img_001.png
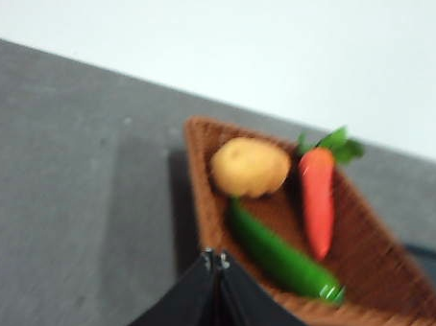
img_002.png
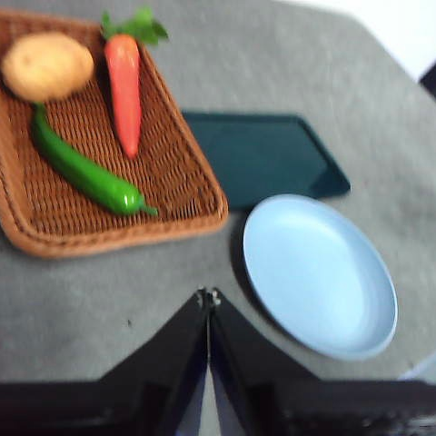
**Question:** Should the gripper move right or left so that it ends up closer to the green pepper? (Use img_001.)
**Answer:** right

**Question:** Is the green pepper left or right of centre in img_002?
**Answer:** left

